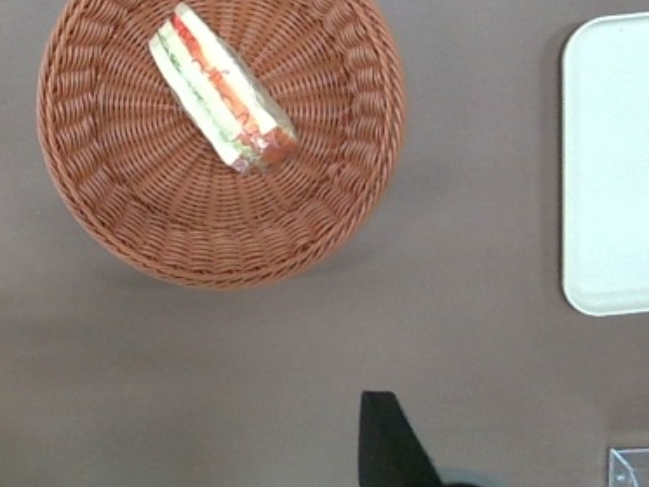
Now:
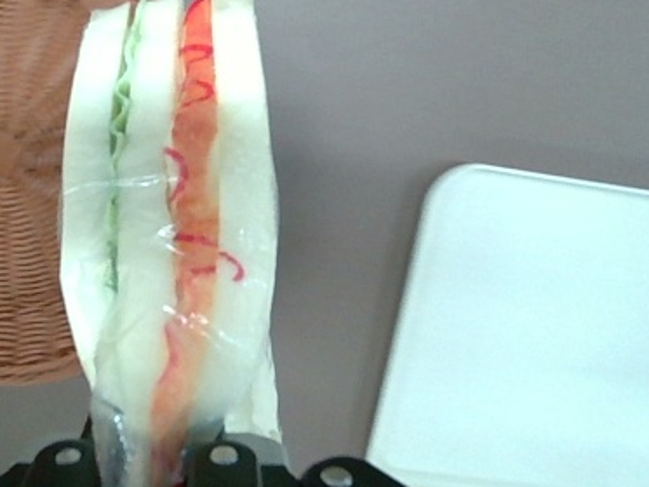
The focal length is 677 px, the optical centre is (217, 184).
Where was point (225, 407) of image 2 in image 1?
moved
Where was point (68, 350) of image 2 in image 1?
[307, 244]
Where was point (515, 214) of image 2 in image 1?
[640, 52]
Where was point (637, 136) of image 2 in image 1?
out of view
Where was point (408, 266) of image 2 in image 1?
[558, 119]
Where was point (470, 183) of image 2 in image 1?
[596, 36]
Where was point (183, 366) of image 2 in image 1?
moved
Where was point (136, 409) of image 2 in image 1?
moved
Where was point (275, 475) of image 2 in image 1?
on the gripper
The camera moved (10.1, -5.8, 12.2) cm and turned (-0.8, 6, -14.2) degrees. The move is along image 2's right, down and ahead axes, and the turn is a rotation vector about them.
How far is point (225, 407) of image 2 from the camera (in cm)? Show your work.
Match in image 1: it moved, so can't triangulate
Depth ≈ 13.3 cm
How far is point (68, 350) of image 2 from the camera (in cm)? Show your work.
Match in image 1: (307, 244)
Lens distortion: small
Corrected for the turn = (307, 244) rotated by (0.8, -6, 14.2) degrees = (220, 246)
Disparity in x = 220 − 68 = 152 px
Pixels from centre = 220 − 217 = 3 px
Depth = (focal length × move right − pixels from centre × move ahead) / disparity = (677 × 10.1 − 3 × 12.2) / 152 = (6837.7 − 36.6) / 152 = 6801.1 / 152 = 44.7 cm
